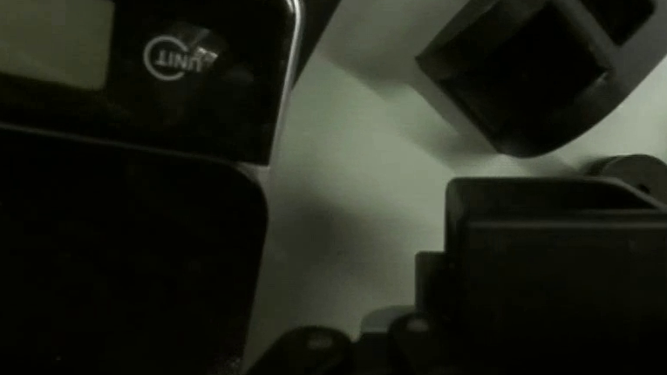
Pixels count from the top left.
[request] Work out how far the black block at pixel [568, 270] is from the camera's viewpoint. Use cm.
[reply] 12.2 centimeters from the camera.
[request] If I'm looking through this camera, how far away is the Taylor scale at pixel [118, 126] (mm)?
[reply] About 161 millimeters.
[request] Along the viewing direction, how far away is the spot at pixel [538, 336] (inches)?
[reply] Its depth is about 4.9 inches.
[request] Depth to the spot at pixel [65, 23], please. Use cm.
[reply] Roughly 15.5 centimeters.
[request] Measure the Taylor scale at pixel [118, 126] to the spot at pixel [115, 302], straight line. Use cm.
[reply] The distance is about 4.4 centimeters.
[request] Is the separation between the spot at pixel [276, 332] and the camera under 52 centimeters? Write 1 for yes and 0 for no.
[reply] 1
